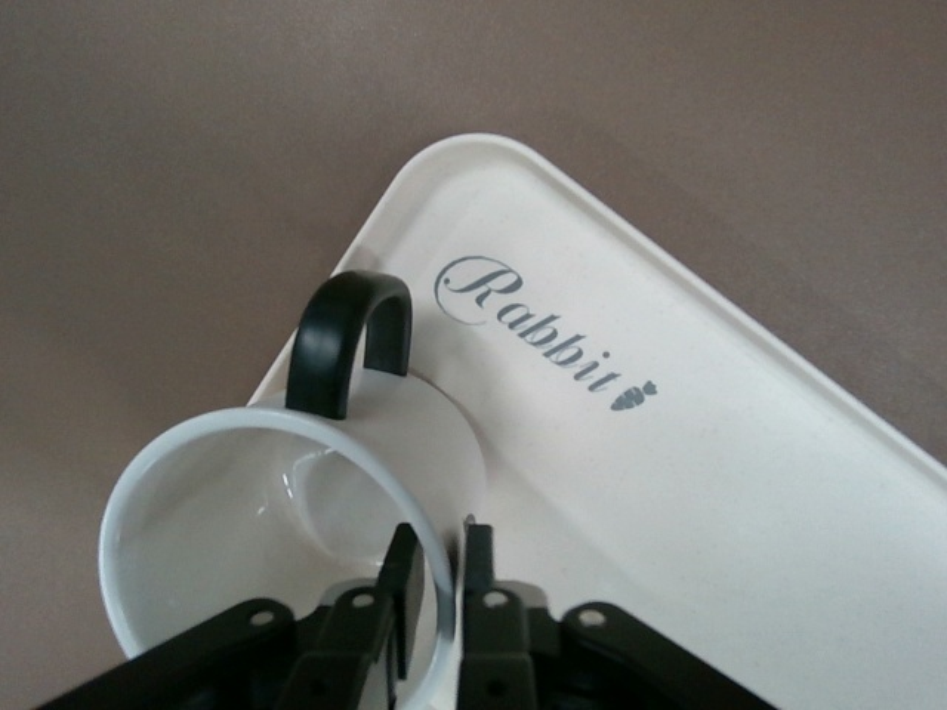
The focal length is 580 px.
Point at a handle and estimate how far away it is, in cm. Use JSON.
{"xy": [352, 302], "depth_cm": 14.6}
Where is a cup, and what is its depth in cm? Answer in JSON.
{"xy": [268, 499], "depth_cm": 20.2}
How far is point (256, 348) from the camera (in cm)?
22.7
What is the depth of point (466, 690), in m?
0.085
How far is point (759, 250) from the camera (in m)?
0.191
